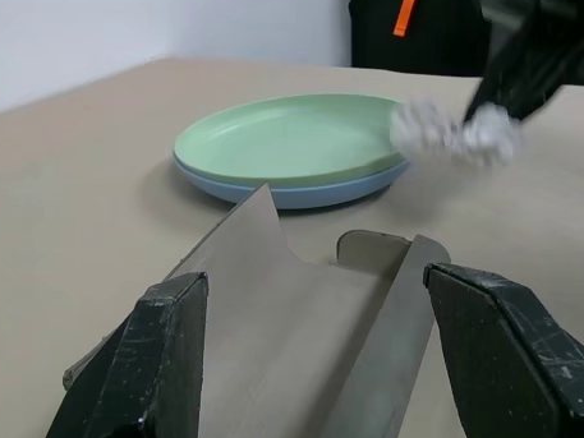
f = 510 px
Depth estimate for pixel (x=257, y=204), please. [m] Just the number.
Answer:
0.254
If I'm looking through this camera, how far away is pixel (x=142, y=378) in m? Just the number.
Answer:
0.063
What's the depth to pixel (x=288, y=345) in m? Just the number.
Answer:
0.234
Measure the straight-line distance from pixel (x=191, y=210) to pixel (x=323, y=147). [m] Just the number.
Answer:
0.133
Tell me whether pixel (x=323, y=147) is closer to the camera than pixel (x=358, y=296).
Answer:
nope
